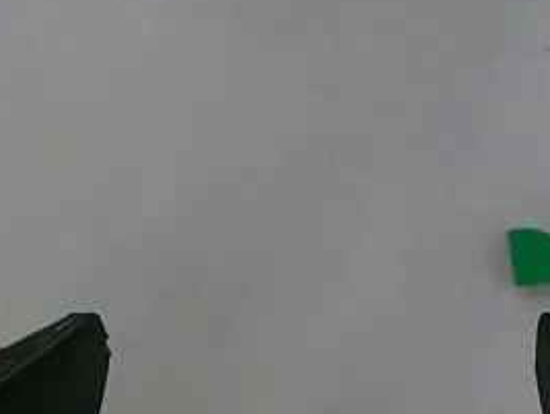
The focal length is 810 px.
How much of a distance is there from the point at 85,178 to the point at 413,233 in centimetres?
15.4

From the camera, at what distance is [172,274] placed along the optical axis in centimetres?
33.9

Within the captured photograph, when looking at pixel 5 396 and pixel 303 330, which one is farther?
pixel 303 330

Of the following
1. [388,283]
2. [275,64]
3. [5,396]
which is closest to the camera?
[5,396]

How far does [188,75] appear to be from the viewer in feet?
1.128

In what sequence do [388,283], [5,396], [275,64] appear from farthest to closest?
[275,64] > [388,283] > [5,396]

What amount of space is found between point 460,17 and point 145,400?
7.85 inches

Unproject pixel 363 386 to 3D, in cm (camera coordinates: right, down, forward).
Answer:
(3.3, 6.7, 29.5)

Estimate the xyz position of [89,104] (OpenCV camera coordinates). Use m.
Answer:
(-0.081, -0.045, 0.368)

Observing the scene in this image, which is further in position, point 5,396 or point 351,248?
point 351,248

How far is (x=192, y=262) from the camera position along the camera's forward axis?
1.099 feet

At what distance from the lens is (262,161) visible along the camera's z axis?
1.061 ft

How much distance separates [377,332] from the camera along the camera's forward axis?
294 mm

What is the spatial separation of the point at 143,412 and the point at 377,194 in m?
0.137

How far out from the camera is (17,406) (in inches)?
4.54

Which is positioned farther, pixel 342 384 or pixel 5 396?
pixel 342 384

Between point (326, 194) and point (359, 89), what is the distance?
42 millimetres

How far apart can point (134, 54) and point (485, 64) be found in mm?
155

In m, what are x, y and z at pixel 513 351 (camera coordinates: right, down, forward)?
(0.082, 0.050, 0.270)

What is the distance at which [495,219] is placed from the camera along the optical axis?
10.90 inches

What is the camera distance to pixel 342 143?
1.009ft

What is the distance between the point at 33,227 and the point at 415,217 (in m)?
0.182

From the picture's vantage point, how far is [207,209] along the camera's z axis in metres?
0.334
